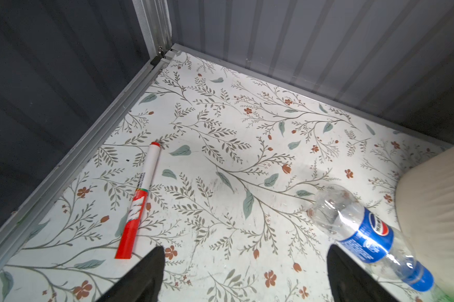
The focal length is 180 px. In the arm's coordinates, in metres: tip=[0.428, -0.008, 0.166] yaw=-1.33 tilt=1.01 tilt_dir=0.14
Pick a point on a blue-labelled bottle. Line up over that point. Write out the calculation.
Blue-labelled bottle: at (379, 244)
Where the gripper would land: (224, 263)
Offset right in the picture ~ 0.181 m
Offset up in the picture ~ 0.016 m
Picture right, in the arm's axes = (cos(yaw), sin(yaw)) = (cos(-1.33), sin(-1.33)) = (0.238, -0.971)
Picture up, in the arm's axes = (-sin(yaw), cos(yaw)) = (0.971, 0.238)
Move = offset right * picture right + offset up * picture up = 0.181 * (0.238, -0.971) + 0.016 * (0.971, 0.238) = (0.059, -0.172) m
Goal = tip + move = (0.428, -0.008) + (0.059, -0.172) = (0.487, -0.180) m
Distance to move = sqrt(0.059**2 + (-0.172)**2) = 0.182 m
Lined up to begin with (within 0.02 m)? 0.182 >= 0.02, so no
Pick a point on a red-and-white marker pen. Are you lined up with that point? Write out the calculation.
Red-and-white marker pen: at (124, 252)
Where the gripper would land: (224, 263)
Offset right in the picture ~ -0.114 m
Offset up in the picture ~ 0.010 m
Picture right, in the arm's axes = (cos(yaw), sin(yaw)) = (cos(-1.33), sin(-1.33)) = (0.238, -0.971)
Picture up, in the arm's axes = (-sin(yaw), cos(yaw)) = (0.971, 0.238)
Move = offset right * picture right + offset up * picture up = -0.114 * (0.238, -0.971) + 0.010 * (0.971, 0.238) = (-0.017, 0.113) m
Goal = tip + move = (0.428, -0.008) + (-0.017, 0.113) = (0.411, 0.105) m
Distance to move = sqrt((-0.017)**2 + 0.113**2) = 0.114 m
Lined up (within 0.02 m)? 0.114 >= 0.02, so no
